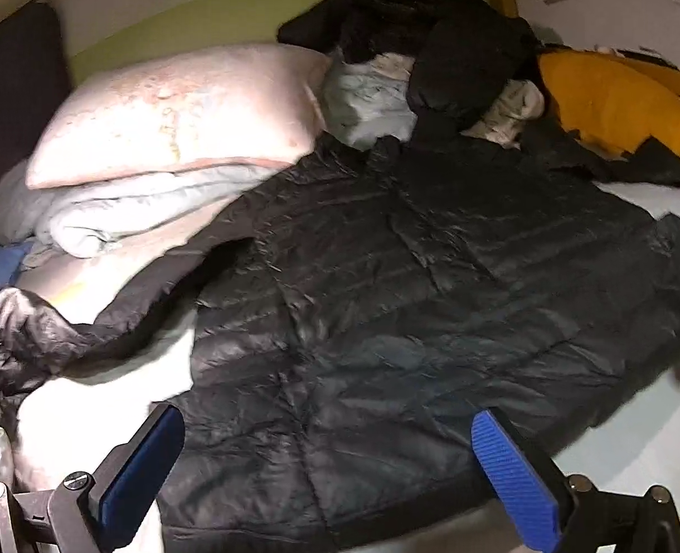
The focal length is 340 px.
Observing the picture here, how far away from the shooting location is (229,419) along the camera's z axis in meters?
0.178

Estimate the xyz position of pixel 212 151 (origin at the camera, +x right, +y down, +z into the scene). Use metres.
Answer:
(-0.232, -0.236, 0.576)

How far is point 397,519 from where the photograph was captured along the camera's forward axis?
109 millimetres

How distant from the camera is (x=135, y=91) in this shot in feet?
1.692

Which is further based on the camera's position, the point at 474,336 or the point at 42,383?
the point at 42,383

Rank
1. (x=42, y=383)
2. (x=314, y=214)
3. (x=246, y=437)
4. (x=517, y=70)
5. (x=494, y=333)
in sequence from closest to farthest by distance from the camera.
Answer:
(x=246, y=437) → (x=494, y=333) → (x=42, y=383) → (x=314, y=214) → (x=517, y=70)

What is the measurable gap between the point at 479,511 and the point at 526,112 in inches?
32.56

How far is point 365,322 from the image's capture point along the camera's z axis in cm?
25.4

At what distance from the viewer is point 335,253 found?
0.356 metres

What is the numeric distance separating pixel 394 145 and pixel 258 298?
0.411 meters

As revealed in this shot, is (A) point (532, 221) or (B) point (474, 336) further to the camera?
(A) point (532, 221)

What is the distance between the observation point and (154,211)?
58.1cm

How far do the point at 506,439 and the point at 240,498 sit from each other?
0.113 metres

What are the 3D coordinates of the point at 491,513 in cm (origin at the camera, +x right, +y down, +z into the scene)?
(7.3, 10.7, 11.9)

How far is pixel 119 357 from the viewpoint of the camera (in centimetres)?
27.9

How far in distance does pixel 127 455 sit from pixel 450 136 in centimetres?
67.9

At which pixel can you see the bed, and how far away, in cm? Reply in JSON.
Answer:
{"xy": [115, 383], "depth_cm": 25.9}

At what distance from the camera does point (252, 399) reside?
0.646ft
